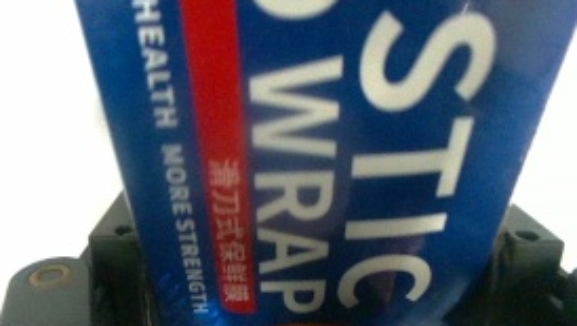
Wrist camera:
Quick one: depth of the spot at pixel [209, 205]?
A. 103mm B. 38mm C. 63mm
C. 63mm

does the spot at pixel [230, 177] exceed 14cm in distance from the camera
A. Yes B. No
B. No

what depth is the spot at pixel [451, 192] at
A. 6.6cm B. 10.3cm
A. 6.6cm

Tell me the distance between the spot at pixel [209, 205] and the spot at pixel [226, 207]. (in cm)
0.2cm

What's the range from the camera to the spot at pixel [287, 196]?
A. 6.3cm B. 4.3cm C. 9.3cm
A. 6.3cm

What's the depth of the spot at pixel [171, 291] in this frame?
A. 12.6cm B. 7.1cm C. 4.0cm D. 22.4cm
B. 7.1cm

